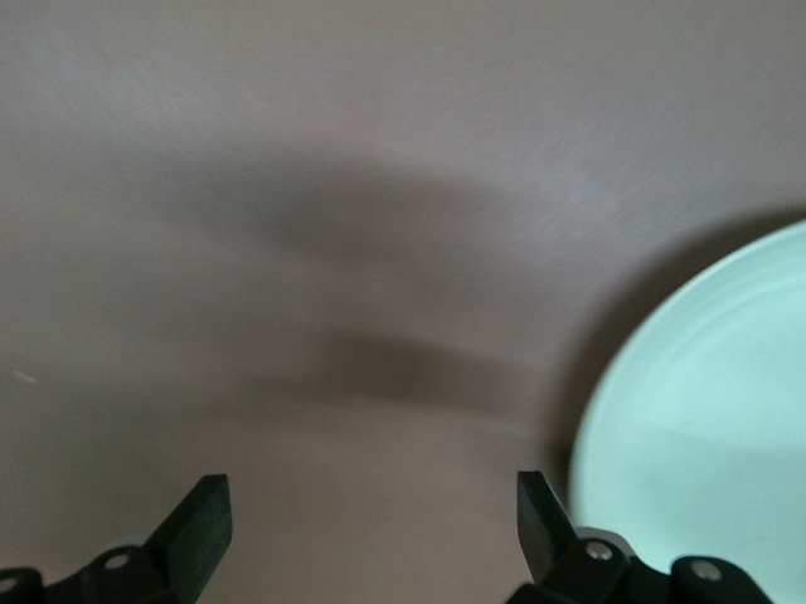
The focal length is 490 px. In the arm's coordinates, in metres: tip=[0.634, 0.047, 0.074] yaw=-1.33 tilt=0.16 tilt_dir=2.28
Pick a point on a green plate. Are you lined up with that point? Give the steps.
Green plate: pixel (689, 464)
Spot straight below the gripper: (403, 398)
Error right in the image ≈ 0.131 m
Error up in the image ≈ -0.024 m
Image right, in the arm's axes = (cos(yaw), sin(yaw)) = (cos(-1.33), sin(-1.33)) = (0.238, -0.971)
Image up, in the arm's axes = (-sin(yaw), cos(yaw)) = (0.971, 0.238)
Move = error right × image right + error up × image up = 0.131 × (0.238, -0.971) + (-0.024) × (0.971, 0.238) = (0.008, -0.133) m
Target = tip + move = (0.634, 0.047) + (0.008, -0.133) = (0.642, -0.086) m
Distance to move = √(0.008² + (-0.133)²) = 0.133 m
Lined up (within 0.02 m)? 0.133 ≥ 0.02, so no
